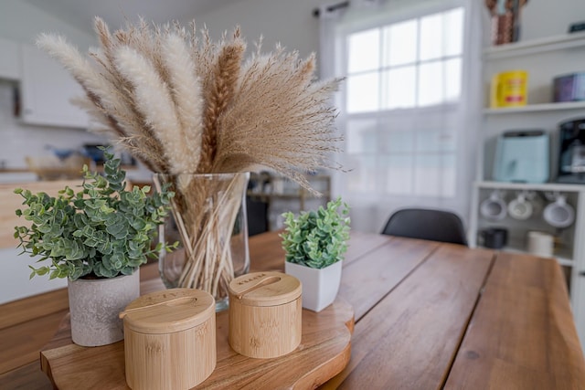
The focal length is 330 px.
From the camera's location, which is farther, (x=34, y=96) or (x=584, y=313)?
(x=34, y=96)

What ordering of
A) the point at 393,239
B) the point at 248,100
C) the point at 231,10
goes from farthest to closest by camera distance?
the point at 231,10, the point at 393,239, the point at 248,100

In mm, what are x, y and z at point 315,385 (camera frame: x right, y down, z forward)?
(31, 252, 430)

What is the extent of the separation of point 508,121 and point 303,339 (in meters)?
2.28

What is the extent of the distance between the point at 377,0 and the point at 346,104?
2.57 ft

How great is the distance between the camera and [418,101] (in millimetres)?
2389

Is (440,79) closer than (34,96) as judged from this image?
Yes

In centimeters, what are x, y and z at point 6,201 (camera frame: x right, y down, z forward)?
(-86, 2, 98)

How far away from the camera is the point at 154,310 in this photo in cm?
38

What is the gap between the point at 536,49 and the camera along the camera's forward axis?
193 cm

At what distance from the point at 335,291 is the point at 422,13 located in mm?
2466

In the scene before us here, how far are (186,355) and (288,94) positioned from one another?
1.20 feet

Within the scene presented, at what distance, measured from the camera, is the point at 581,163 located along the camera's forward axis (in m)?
1.70

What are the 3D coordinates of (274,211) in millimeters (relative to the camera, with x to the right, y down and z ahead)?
(-178, 164, 3256)

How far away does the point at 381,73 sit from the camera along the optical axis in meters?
2.53

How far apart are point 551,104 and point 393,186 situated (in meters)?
1.07

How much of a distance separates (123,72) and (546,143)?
2.17 m

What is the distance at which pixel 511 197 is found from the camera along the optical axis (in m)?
2.12

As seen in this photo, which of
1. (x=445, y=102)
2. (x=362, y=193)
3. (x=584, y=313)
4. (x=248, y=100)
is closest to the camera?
(x=248, y=100)

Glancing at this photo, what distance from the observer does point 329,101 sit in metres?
0.56

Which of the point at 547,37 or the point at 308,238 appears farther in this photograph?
the point at 547,37

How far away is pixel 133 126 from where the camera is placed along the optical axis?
0.49 metres

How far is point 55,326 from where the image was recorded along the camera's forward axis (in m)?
0.61
